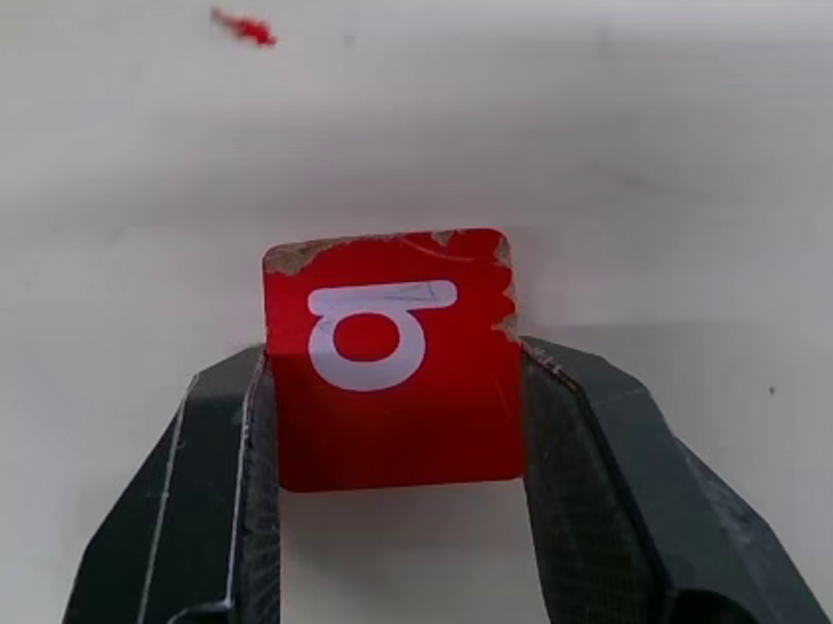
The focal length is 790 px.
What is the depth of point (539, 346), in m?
0.094
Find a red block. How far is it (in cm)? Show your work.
Location: (390, 330)
Endpoints: (385, 237), (401, 483)
Apparent size = √((401 - 385)² + (483 - 237)²) = 247 px
True size ≈ 3.0 cm
Distance from the camera = focal length · true size / apparent size = 790 · 3.0 / 247 = 9.6 cm
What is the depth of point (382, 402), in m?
0.094
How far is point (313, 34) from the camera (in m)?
0.113
